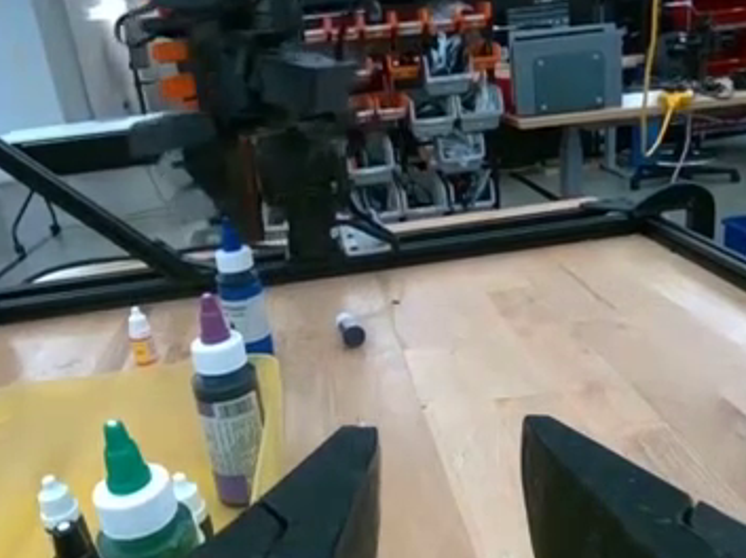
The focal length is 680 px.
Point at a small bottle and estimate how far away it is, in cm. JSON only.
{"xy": [225, 373], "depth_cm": 35.0}
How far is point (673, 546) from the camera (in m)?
0.065
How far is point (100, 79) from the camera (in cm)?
431.1
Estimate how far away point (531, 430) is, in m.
0.102
